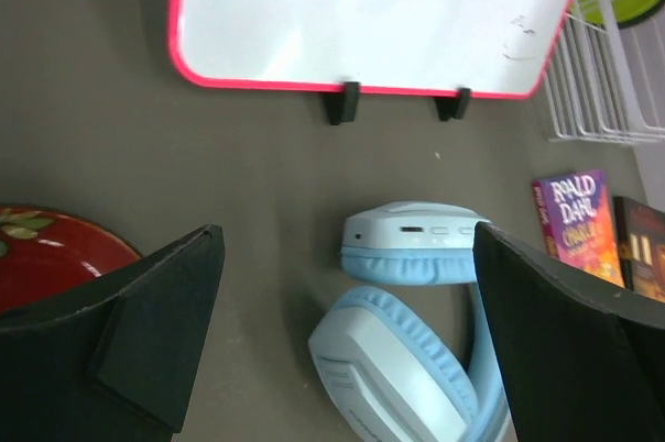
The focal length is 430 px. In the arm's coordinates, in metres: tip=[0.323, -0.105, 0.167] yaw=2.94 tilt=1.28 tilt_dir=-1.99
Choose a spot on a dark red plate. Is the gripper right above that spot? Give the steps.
Dark red plate: at (43, 252)
Where the gripper would land: (206, 275)
Error right in the picture: about -0.086 m
Error up in the picture: about 0.003 m
Picture right, in the arm's axes = (cos(yaw), sin(yaw)) = (cos(2.94), sin(2.94)) = (-0.980, 0.200)
Picture up, in the arm's axes = (-sin(yaw), cos(yaw)) = (-0.200, -0.980)
Move = error right * picture right + error up * picture up = -0.086 * (-0.980, 0.200) + 0.003 * (-0.200, -0.980) = (0.084, -0.020) m
Target = tip + move = (0.323, -0.105) + (0.084, -0.020) = (0.407, -0.125) m
Length of the move = sqrt(0.084^2 + (-0.020)^2) = 0.086 m
Lined up (within 0.02 m)? 0.086 >= 0.02, so no
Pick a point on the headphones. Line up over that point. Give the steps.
Headphones: at (395, 382)
Where the gripper would land: (206, 275)
Error right in the picture: about 0.081 m
Error up in the picture: about -0.058 m
Picture right, in the arm's axes = (cos(yaw), sin(yaw)) = (cos(2.94), sin(2.94)) = (-0.980, 0.200)
Picture up, in the arm's axes = (-sin(yaw), cos(yaw)) = (-0.200, -0.980)
Move = error right * picture right + error up * picture up = 0.081 * (-0.980, 0.200) + (-0.058) * (-0.200, -0.980) = (-0.068, 0.073) m
Target = tip + move = (0.323, -0.105) + (-0.068, 0.073) = (0.255, -0.032) m
Length of the move = sqrt((-0.068)^2 + 0.073^2) = 0.100 m
Lined up already (within 0.02 m)? 0.100 >= 0.02, so no
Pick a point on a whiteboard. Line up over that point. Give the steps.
Whiteboard: at (420, 4)
Where the gripper would land: (206, 275)
Error right in the picture: about 0.119 m
Error up in the picture: about 0.210 m
Picture right, in the arm's axes = (cos(yaw), sin(yaw)) = (cos(2.94), sin(2.94)) = (-0.980, 0.200)
Picture up, in the arm's axes = (-sin(yaw), cos(yaw)) = (-0.200, -0.980)
Move = error right * picture right + error up * picture up = 0.119 * (-0.980, 0.200) + 0.210 * (-0.200, -0.980) = (-0.159, -0.182) m
Target = tip + move = (0.323, -0.105) + (-0.159, -0.182) = (0.164, -0.287) m
Length of the move = sqrt((-0.159)^2 + (-0.182)^2) = 0.242 m
Lined up already (within 0.02 m)? 0.242 >= 0.02, so no
